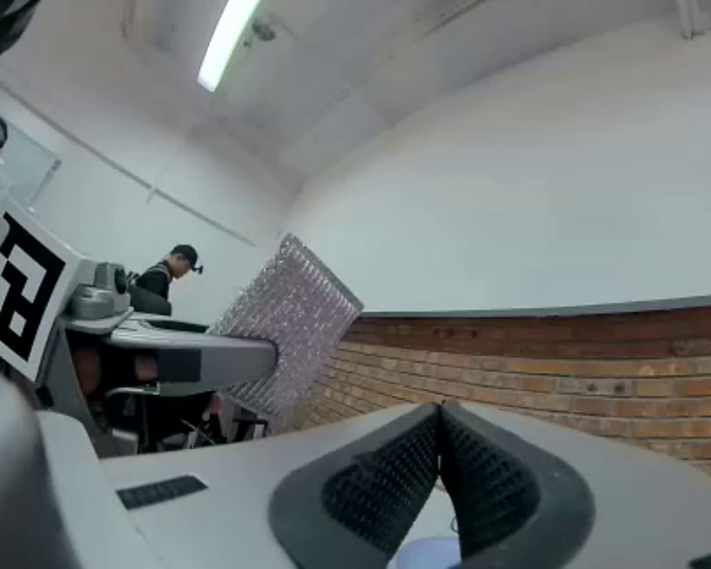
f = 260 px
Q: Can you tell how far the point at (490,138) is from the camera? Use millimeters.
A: Somewhere near 1199 millimeters.
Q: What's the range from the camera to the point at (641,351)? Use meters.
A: Roughly 0.498 meters.
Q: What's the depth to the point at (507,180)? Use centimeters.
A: Depth: 100.2 centimeters.
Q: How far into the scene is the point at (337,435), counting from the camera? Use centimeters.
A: It's about 8.1 centimeters away.
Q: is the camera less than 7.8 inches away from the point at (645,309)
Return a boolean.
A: false
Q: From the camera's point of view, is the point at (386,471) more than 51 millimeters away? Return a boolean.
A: true
